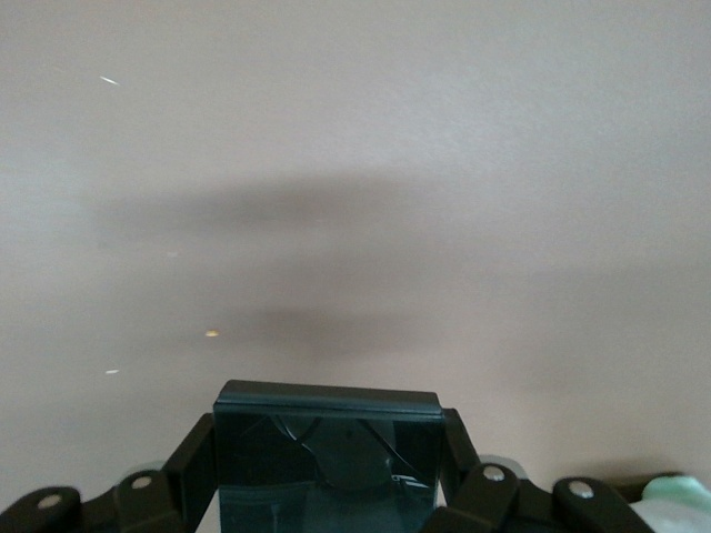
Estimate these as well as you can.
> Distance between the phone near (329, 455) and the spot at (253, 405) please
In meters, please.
0.028 meters
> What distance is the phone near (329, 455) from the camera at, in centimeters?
13.3 centimeters
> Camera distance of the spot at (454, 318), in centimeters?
29.9 centimeters
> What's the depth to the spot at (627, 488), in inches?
12.6 inches
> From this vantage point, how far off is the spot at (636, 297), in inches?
11.4 inches
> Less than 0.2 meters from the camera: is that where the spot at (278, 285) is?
no
